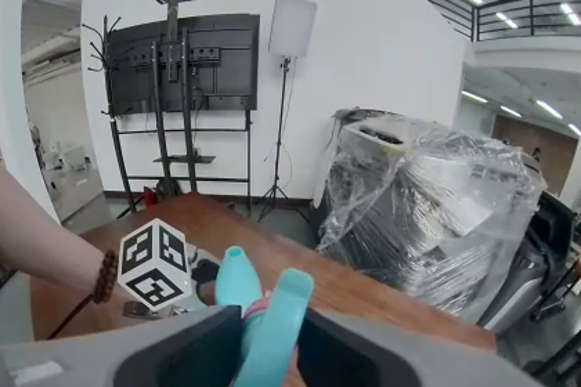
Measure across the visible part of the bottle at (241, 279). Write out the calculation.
Actual size ≈ 6.3 cm
Endpoints: (217, 273), (260, 284)
Size in pixels = sqrt((260 - 217)^2 + (284 - 273)^2) = 44 px
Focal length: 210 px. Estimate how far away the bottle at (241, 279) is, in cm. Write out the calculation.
Distance = focal length * actual size / size in pixels = 210 * 6.3 / 44 = 30.1 cm
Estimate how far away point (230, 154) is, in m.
1.65
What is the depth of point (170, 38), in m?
1.07
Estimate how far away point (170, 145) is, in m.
1.53
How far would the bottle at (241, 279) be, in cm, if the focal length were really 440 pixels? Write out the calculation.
Distance = focal length * actual size / size in pixels = 440 * 6.3 / 44 = 63.0 cm
